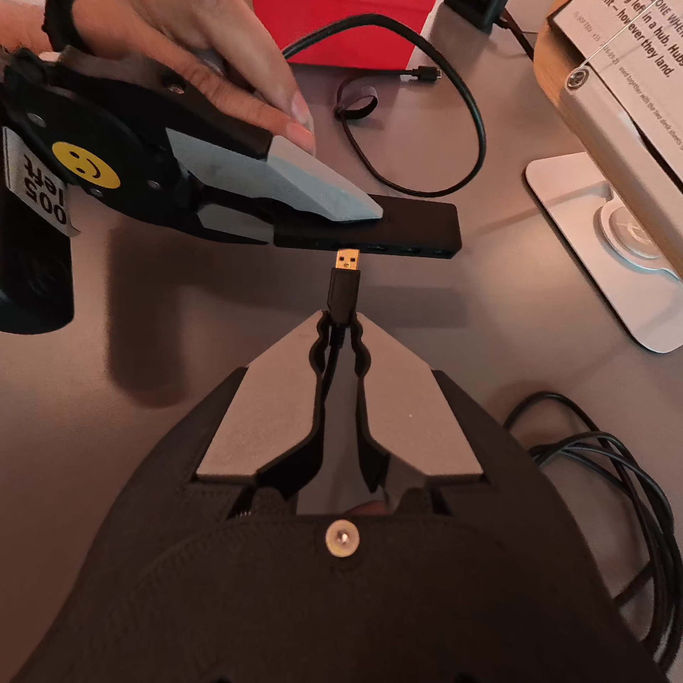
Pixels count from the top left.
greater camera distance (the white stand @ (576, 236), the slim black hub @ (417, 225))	the white stand
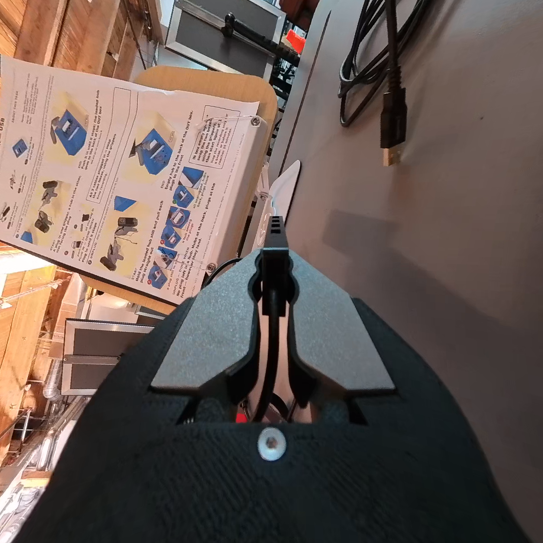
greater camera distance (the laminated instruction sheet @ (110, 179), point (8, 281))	point (8, 281)
